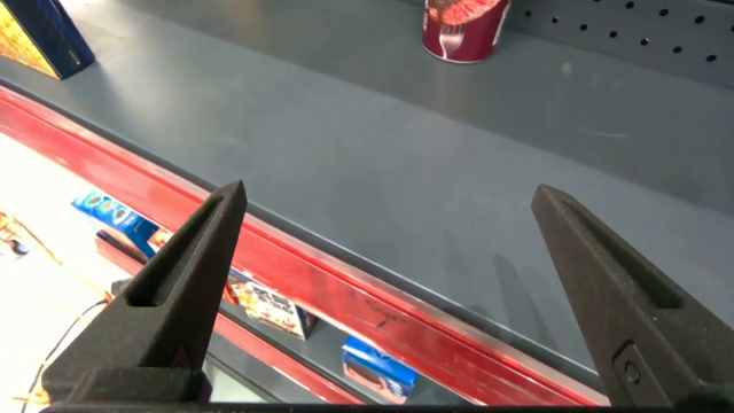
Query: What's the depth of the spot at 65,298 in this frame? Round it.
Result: Roughly 117 centimeters.
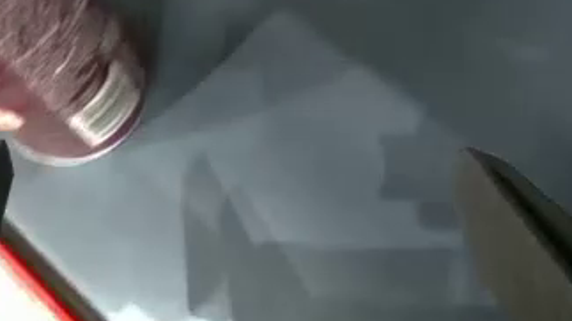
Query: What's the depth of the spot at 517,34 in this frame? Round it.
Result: Roughly 26 centimeters.
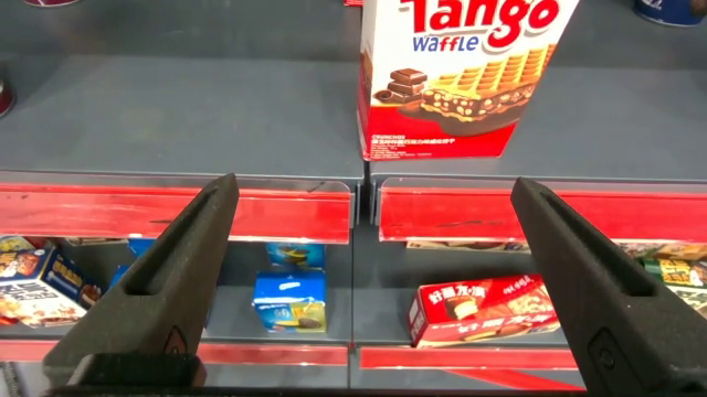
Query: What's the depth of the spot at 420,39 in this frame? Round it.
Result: Roughly 18 centimeters.
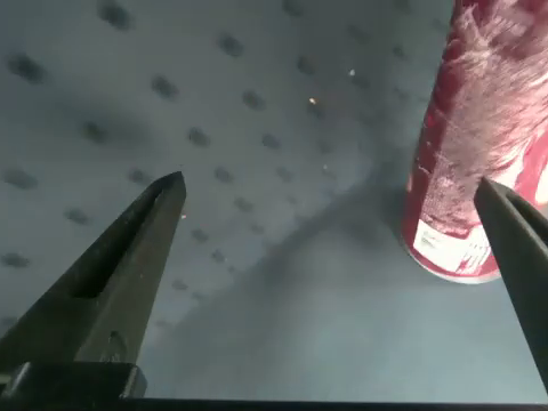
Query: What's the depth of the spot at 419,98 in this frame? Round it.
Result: Roughly 21 centimeters.
